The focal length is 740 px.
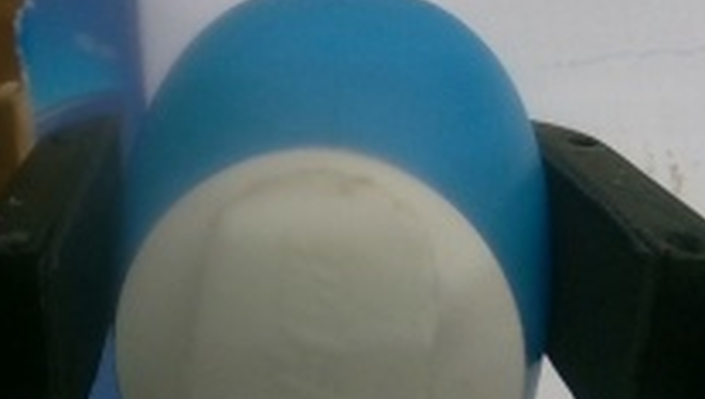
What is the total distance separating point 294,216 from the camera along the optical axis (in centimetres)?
7.0

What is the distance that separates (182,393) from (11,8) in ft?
1.115

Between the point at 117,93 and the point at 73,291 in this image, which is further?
the point at 117,93

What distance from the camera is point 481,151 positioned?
0.088 metres

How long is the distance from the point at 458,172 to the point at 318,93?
1.8 centimetres

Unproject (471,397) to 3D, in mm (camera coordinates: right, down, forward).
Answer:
(11, 18, 73)

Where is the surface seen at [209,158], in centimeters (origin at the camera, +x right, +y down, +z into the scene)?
(-1.6, -0.4, 8.0)

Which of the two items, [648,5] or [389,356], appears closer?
[389,356]

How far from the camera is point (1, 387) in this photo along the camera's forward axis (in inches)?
2.79

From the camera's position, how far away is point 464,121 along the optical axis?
88mm

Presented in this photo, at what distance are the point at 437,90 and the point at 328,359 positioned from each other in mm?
35

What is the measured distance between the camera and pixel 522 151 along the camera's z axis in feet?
0.309

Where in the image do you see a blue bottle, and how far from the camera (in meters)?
(335, 206), 0.070 meters

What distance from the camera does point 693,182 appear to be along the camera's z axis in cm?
39.2

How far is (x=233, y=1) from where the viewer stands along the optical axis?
37.4 centimetres

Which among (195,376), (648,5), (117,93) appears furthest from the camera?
(648,5)

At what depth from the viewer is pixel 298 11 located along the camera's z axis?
91 mm

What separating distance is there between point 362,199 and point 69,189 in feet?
0.108
